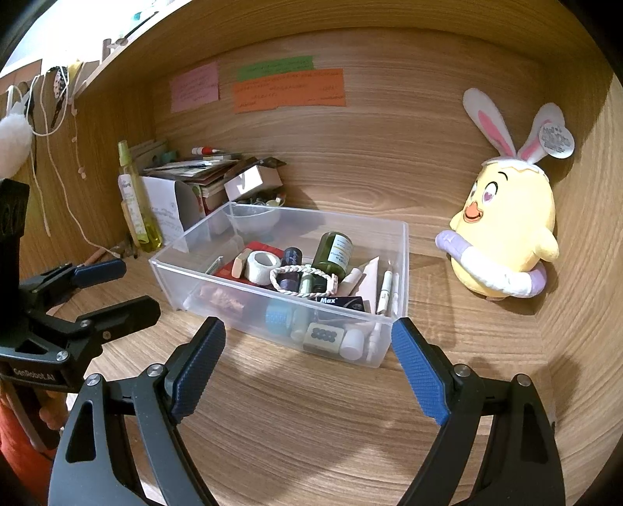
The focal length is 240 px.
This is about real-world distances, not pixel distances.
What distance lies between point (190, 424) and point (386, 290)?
24.9 centimetres

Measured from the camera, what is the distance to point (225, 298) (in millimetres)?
212

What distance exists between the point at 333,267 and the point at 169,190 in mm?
277

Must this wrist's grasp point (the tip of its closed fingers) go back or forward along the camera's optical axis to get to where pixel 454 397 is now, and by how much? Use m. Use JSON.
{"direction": "back", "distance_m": 0.070}

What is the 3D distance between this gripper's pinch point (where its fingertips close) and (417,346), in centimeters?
6.1

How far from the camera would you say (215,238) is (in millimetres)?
326

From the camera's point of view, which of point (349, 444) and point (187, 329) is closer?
point (349, 444)

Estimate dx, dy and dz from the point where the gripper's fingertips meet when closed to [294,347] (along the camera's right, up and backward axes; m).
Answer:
(-0.014, -0.050, -0.096)

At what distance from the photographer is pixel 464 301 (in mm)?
256

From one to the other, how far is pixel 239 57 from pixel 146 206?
32.4cm

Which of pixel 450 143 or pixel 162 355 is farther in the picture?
pixel 450 143

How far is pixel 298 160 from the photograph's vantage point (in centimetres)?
39.3

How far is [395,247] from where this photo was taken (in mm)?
296

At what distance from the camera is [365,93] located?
11.43 inches

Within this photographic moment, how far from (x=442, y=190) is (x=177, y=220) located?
0.432 meters

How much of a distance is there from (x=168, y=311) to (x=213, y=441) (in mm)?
183

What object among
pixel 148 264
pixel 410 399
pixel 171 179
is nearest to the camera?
pixel 410 399

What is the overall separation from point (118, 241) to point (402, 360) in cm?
60.1

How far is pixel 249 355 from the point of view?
22.1cm

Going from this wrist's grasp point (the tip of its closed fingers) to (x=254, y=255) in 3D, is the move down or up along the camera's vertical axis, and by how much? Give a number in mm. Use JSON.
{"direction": "up", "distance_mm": 40}

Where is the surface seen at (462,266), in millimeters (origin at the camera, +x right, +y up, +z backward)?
(167, -9, -220)

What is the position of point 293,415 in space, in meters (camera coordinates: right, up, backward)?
(-0.012, -0.129, -0.167)

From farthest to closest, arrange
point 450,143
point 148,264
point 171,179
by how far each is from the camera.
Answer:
point 148,264, point 171,179, point 450,143

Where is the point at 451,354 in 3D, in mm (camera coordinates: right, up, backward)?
(146, -98, -199)

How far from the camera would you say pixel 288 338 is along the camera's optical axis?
8.53 inches

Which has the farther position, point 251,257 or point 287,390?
point 251,257

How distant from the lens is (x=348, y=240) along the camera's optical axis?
0.970 feet
